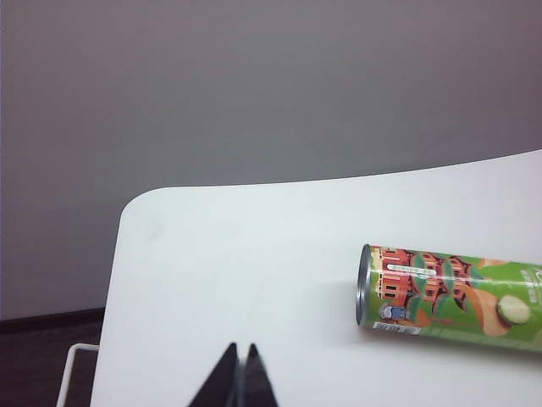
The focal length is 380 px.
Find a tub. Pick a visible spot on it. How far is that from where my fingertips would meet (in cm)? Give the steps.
Where the fingertips would meet: at (240, 358), depth ≈ 9.5 cm
Tub: at (453, 297), depth ≈ 27.4 cm
Forward = object depth - fingertip depth = 27.4 - 9.5 = 17.9 cm
Right of the fingertips ≈ 13.4 cm
Down from the fingertips ≈ 2.8 cm
Distance = √(forward² + right² + down²) = √(17.9² + 13.4² + 2.8²) = 22.5 cm
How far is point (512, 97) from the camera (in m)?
0.871
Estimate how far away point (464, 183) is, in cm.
48.4
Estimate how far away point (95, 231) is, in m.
0.899
